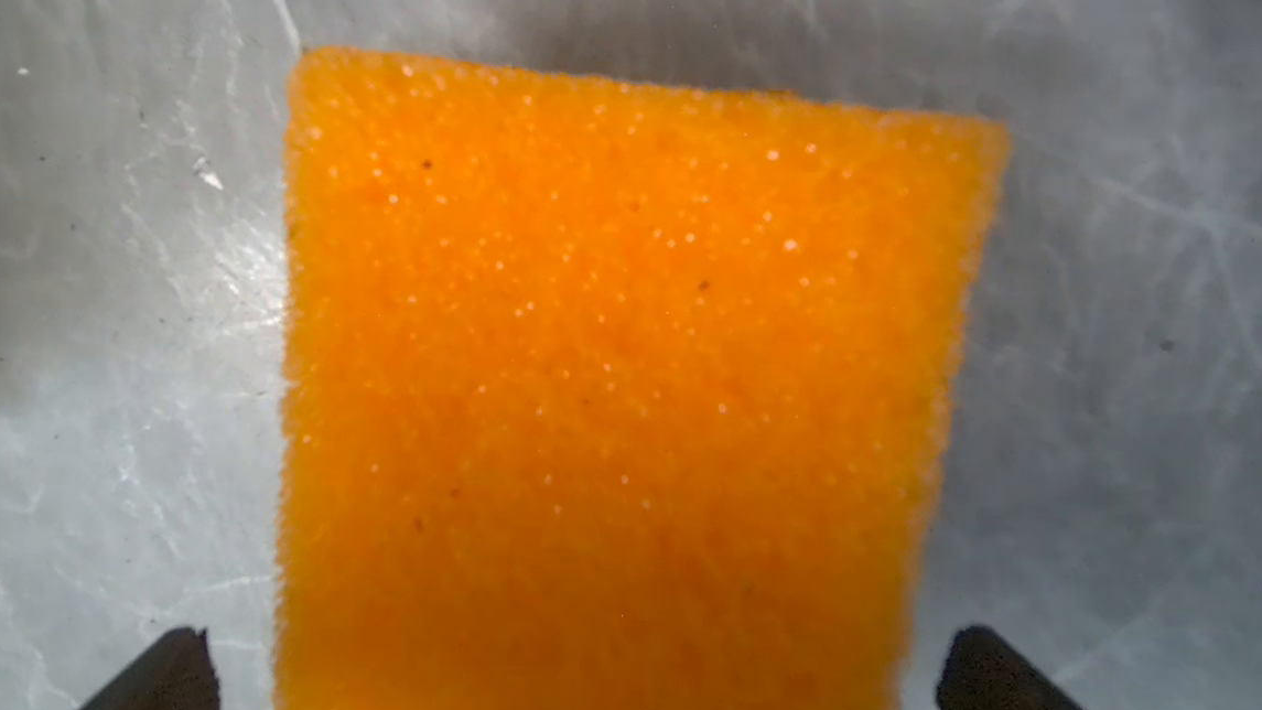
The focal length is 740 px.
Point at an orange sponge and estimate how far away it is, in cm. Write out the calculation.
Position in the image: (631, 294)
Endpoints: (283, 485), (920, 535)
Apparent size = √((920 − 283)² + (535 − 485)²) = 639 px
True size ≈ 6.8 cm
Depth = focal length × true size / apparent size = 740 × 6.8 / 639 = 7.9 cm
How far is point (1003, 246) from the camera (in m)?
0.111
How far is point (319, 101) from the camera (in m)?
0.076
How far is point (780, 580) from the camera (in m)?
0.077
